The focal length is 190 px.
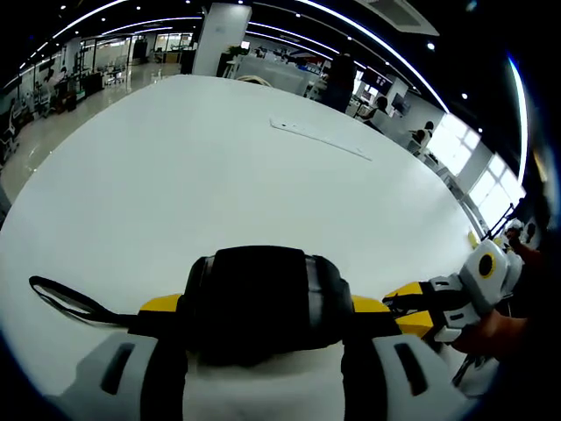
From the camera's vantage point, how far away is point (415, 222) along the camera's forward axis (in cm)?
31.8

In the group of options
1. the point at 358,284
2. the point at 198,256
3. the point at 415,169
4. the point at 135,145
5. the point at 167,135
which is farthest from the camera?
the point at 415,169

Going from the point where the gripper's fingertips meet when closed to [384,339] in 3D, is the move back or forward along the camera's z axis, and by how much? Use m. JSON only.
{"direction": "back", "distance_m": 0.061}

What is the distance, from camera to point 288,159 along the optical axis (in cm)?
29.3

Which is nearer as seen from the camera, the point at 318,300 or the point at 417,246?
the point at 318,300

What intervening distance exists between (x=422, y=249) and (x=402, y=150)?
3.397ft

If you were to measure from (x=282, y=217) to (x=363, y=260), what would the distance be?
0.109 metres

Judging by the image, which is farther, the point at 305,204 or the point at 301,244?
the point at 305,204

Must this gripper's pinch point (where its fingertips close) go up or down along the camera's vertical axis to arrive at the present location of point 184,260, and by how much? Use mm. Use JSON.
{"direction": "up", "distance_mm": 21}

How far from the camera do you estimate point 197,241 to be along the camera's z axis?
150 millimetres

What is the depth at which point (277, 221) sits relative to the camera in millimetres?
195

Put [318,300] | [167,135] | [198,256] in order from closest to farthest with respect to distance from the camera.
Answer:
[318,300], [198,256], [167,135]

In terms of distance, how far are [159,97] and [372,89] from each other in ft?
12.207

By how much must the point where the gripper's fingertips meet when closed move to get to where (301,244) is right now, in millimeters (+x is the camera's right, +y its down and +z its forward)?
(25, -28, 69)

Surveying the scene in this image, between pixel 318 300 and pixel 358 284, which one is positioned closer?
pixel 318 300

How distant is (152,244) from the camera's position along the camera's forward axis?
0.132 meters

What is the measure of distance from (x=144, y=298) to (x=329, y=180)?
29.1cm

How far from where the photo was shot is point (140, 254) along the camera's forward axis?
12.2cm

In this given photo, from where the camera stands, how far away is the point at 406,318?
0.112m

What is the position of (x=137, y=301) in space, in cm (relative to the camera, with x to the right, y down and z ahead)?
(-10.0, 6.4, 9.8)

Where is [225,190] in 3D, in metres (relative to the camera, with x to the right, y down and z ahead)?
(-0.053, -0.026, 0.201)

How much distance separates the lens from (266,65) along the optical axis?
86.5 centimetres

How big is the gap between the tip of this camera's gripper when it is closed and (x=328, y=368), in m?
0.079

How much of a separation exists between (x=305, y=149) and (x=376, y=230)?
201mm

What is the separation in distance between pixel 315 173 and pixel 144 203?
0.247 m

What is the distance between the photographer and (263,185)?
22.7 centimetres

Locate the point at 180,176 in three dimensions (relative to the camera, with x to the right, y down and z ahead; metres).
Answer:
(-0.108, -0.044, 0.193)
